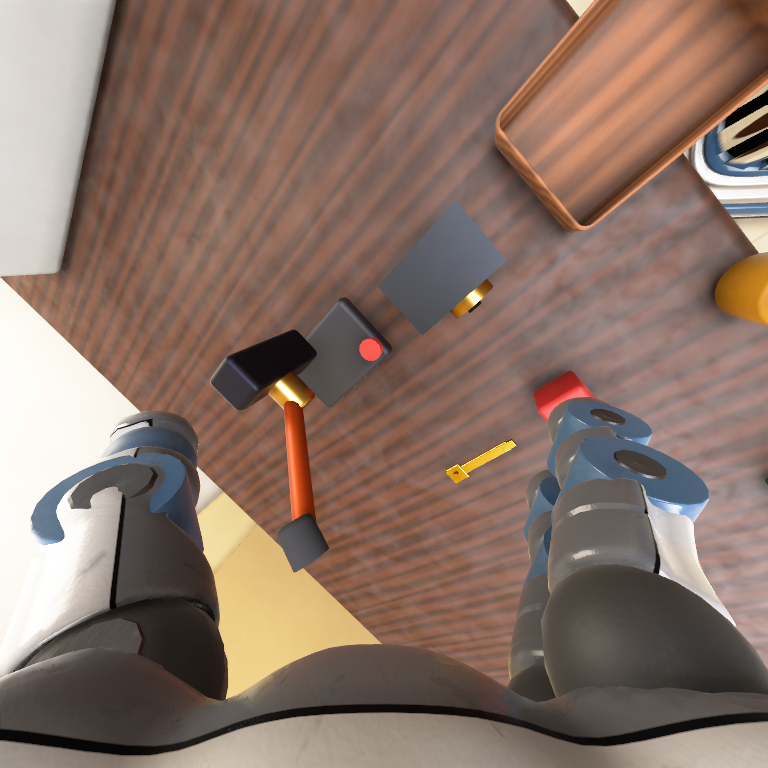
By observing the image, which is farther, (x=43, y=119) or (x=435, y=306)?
(x=43, y=119)

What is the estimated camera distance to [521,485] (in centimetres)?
42.6

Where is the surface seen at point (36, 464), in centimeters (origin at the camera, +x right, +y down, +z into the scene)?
(-70.5, 16.3, 62.2)

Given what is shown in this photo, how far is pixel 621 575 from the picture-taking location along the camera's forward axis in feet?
0.14

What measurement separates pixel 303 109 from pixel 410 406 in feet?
1.20

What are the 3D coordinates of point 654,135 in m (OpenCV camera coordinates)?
(0.226, -0.208, 0.257)

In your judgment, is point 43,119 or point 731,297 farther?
point 43,119

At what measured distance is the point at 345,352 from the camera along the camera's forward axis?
1.238ft

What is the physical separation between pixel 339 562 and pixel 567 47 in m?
0.77

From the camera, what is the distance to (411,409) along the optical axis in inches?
17.05

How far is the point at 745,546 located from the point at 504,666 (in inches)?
18.14

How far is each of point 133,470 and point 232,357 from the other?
7.79 inches

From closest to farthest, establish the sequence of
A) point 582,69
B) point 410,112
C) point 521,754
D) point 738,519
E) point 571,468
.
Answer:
point 521,754 → point 571,468 → point 582,69 → point 410,112 → point 738,519

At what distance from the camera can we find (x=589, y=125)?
26.6cm

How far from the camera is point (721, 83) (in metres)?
0.23

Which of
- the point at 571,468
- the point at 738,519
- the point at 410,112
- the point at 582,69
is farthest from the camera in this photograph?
the point at 738,519

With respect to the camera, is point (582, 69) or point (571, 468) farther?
point (582, 69)

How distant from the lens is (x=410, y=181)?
0.33 meters

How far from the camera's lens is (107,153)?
1.388 ft

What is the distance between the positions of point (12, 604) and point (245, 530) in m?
0.37

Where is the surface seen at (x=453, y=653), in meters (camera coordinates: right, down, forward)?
(0.141, 0.548, 0.624)

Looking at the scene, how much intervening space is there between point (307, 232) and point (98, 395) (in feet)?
2.50

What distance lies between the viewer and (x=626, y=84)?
9.86 inches
